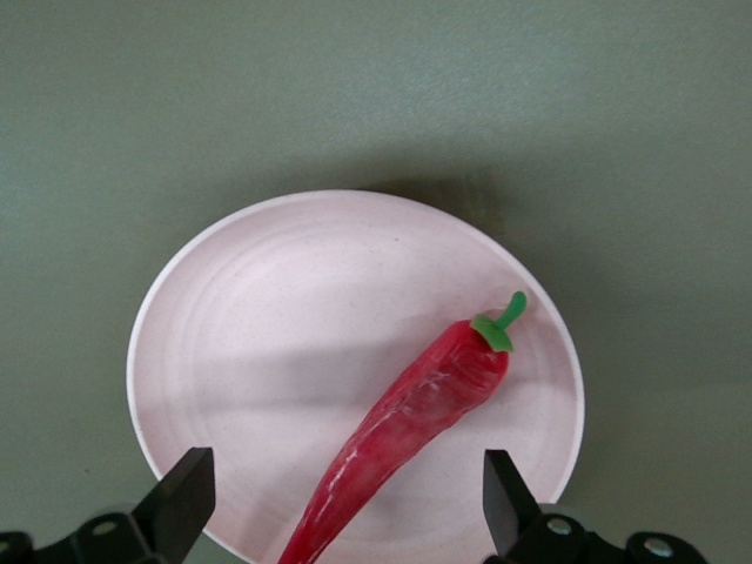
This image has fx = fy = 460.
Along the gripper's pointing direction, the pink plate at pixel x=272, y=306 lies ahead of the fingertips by 4.5 centimeters.
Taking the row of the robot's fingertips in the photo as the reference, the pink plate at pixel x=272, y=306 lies above it.
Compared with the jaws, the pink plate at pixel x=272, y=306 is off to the left.
